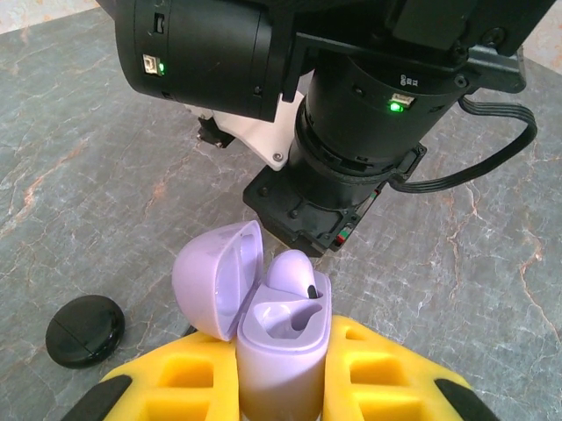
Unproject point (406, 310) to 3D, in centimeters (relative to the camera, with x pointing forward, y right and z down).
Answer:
(27.9, 10.5, 8.1)

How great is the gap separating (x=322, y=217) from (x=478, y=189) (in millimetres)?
242

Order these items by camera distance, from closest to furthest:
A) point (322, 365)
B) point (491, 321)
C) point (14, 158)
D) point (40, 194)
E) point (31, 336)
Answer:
point (322, 365) → point (31, 336) → point (491, 321) → point (40, 194) → point (14, 158)

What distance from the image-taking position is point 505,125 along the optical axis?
16.72 inches

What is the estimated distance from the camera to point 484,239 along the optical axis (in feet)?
1.065

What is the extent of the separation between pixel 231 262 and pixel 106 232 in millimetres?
253

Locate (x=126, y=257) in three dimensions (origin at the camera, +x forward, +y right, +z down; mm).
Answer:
(285, -124, 38)

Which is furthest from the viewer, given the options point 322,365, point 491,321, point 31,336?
point 491,321

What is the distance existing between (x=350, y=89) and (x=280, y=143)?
9.0cm

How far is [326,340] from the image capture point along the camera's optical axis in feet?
0.228

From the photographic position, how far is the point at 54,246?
0.933 ft

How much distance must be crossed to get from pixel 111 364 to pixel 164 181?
0.164 m

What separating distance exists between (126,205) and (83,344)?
0.127 metres

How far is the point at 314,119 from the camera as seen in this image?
0.153 metres

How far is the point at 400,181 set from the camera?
0.599 feet

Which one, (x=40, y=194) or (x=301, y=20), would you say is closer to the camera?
(x=301, y=20)

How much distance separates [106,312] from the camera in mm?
240

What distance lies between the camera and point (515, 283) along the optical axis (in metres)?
0.301

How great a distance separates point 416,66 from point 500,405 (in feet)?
0.840

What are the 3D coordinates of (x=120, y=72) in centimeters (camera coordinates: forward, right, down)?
(42.0, -19.1, -17.1)

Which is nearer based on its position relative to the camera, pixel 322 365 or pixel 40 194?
pixel 322 365

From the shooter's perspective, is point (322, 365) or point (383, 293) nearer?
point (322, 365)

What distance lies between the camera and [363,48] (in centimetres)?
11.1
